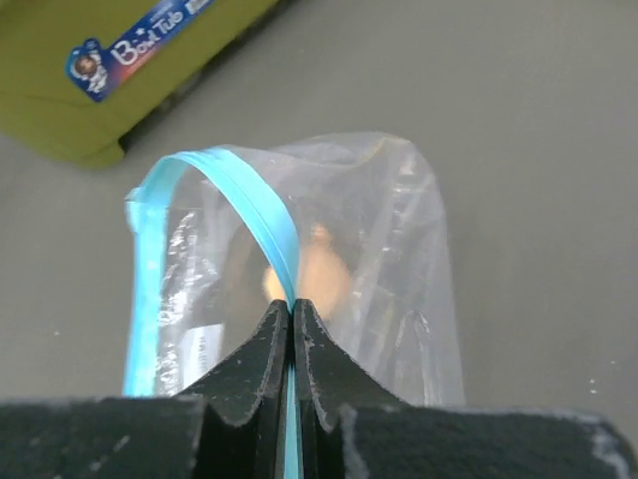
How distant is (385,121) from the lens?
349 millimetres

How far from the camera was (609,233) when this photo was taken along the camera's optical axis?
0.278 metres

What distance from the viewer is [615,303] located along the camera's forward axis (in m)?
0.263

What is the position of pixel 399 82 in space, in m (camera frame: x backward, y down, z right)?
(-0.358, -0.119, 0.061)

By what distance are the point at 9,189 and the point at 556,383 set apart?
0.478 metres

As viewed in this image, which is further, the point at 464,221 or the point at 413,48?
the point at 413,48

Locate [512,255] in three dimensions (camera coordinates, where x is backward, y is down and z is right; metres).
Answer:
(-0.288, 0.009, 0.117)

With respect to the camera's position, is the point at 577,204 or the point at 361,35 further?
the point at 361,35

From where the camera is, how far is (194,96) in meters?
0.413

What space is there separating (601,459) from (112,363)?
354 mm

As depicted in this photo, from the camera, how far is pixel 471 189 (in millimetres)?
311

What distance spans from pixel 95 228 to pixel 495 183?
31.3 centimetres

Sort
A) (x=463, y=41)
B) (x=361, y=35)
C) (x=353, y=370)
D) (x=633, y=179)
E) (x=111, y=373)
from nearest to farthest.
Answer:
(x=353, y=370) → (x=633, y=179) → (x=111, y=373) → (x=463, y=41) → (x=361, y=35)

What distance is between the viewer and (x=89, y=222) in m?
0.392

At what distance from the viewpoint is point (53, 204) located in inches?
16.21

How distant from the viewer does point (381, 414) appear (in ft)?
0.111

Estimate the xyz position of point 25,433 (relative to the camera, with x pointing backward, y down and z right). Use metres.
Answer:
(-0.031, 0.013, -0.020)

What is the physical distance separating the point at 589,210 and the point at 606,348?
0.082 metres

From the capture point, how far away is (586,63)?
1.059 feet

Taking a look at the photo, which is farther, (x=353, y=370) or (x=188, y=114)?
(x=188, y=114)

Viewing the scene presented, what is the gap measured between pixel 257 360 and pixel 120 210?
33.3 centimetres

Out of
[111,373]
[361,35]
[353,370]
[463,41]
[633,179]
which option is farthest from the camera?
[361,35]

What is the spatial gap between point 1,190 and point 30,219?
59 mm
